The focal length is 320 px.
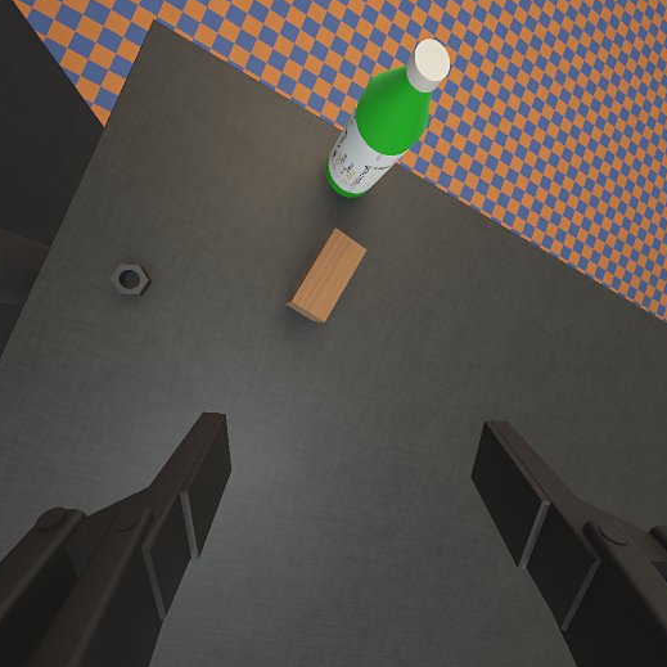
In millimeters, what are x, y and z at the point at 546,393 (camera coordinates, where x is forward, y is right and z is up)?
(536, 350, -99)

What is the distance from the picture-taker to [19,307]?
679 mm

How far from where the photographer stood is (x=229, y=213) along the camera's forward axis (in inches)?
15.20

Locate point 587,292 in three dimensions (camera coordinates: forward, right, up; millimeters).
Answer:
(550, 428, 70)

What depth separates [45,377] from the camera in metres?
0.342

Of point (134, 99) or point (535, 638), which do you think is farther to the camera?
point (535, 638)

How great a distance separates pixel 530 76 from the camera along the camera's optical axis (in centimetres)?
130.4

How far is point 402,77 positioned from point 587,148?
1.660m

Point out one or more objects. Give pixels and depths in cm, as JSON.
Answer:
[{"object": "nut", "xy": [121, 275], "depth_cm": 34.7}, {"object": "bottle", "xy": [386, 121], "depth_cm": 28.2}, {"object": "block", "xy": [325, 276], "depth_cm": 36.4}]

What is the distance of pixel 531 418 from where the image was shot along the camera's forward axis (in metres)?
0.529

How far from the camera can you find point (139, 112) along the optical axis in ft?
1.162

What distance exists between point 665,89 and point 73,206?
93.91 inches

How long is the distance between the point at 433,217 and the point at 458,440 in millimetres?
332

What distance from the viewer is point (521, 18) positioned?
1.280 m

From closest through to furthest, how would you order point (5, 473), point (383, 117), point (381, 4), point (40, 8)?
point (383, 117) < point (5, 473) < point (40, 8) < point (381, 4)

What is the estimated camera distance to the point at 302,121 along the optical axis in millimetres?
405

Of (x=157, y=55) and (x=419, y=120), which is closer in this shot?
(x=419, y=120)

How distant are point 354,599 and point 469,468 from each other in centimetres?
25.0
